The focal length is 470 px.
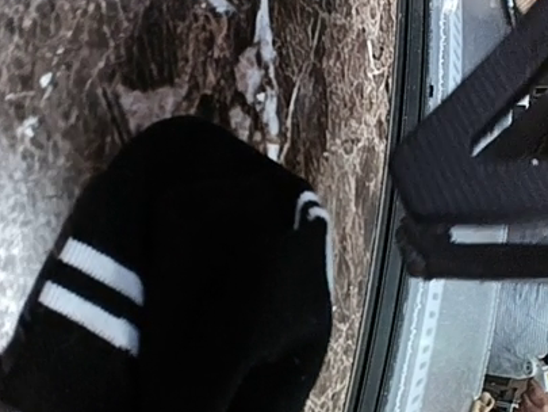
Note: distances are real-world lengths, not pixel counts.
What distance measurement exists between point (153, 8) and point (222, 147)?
3.2 centimetres

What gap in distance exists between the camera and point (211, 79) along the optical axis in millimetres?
103

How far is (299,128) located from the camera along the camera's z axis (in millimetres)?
136

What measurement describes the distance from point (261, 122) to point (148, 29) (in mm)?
43

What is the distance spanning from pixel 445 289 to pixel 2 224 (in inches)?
11.30

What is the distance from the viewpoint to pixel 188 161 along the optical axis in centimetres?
9.0

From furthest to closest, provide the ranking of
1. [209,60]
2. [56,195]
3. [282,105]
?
[282,105] → [209,60] → [56,195]

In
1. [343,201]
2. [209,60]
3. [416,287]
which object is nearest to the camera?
[209,60]

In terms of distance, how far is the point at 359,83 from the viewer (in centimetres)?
17.1

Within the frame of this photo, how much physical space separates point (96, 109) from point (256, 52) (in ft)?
0.170

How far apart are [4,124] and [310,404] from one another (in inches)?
5.37

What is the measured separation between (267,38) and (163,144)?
0.050 m

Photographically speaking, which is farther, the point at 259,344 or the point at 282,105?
the point at 282,105

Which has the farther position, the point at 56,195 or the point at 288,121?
the point at 288,121

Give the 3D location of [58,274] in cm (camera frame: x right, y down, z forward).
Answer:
(-3.6, 1.2, 7.2)

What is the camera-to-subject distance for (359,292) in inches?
7.16

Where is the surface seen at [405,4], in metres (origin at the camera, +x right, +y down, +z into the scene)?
(0.068, -0.102, 0.216)

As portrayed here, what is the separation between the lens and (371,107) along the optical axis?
18.1cm

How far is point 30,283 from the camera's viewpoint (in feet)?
0.228

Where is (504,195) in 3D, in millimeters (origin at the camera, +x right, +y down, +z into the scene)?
(38, -2, 71)

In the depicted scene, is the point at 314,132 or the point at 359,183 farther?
the point at 359,183

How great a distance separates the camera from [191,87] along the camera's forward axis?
9.8cm

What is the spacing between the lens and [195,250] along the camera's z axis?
0.082 m
